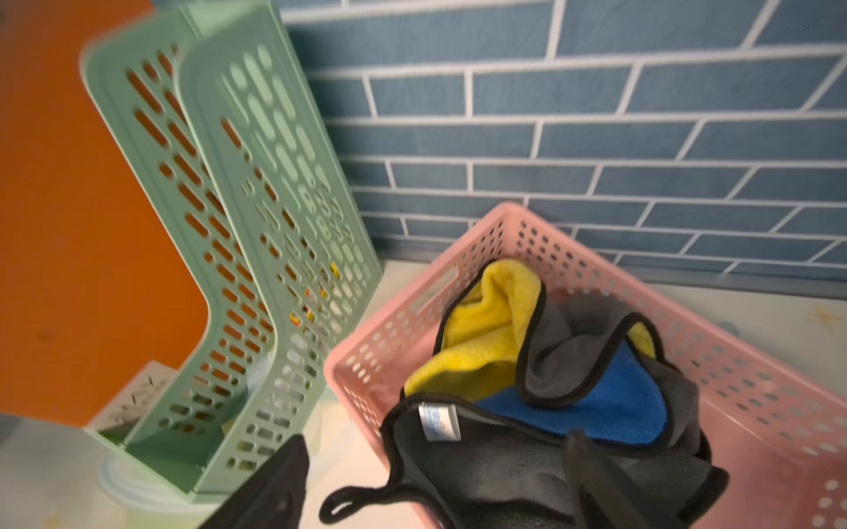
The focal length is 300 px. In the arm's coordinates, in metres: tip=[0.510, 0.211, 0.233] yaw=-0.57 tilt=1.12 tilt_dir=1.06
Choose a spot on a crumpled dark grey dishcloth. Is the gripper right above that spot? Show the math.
Crumpled dark grey dishcloth: pixel (485, 471)
Going straight down, the gripper lands at: (456, 488)
Offset right in the image ≈ 0.023 m
Offset up in the image ≈ 0.010 m
Image right, in the arm's axes = (cos(yaw), sin(yaw)) = (cos(-0.57), sin(-0.57)) = (0.842, -0.540)
Image up, in the arm's axes = (-sin(yaw), cos(yaw)) = (0.540, 0.842)
Move = offset right × image right + offset up × image up = 0.023 × (0.842, -0.540) + 0.010 × (0.540, 0.842) = (0.025, -0.004) m
Target = tip + move = (0.510, 0.211) + (0.025, -0.004) = (0.535, 0.207) m
Distance to move = √(0.025² + (-0.004)²) = 0.025 m
Lined up (within 0.02 m)? 0.025 ≥ 0.02, so no
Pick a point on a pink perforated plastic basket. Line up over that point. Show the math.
Pink perforated plastic basket: pixel (732, 365)
Going straight down, the gripper lands at: (456, 488)
Offset right in the image ≈ 0.229 m
Offset up in the image ≈ 0.077 m
Image right, in the arm's axes = (cos(yaw), sin(yaw)) = (cos(-0.57), sin(-0.57)) = (0.842, -0.540)
Image up, in the arm's axes = (-sin(yaw), cos(yaw)) = (0.540, 0.842)
Move = offset right × image right + offset up × image up = 0.229 × (0.842, -0.540) + 0.077 × (0.540, 0.842) = (0.234, -0.059) m
Target = tip + move = (0.510, 0.211) + (0.234, -0.059) = (0.744, 0.152) m
Distance to move = √(0.234² + (-0.059)²) = 0.241 m
Already lined up (within 0.02 m)? 0.241 ≥ 0.02, so no
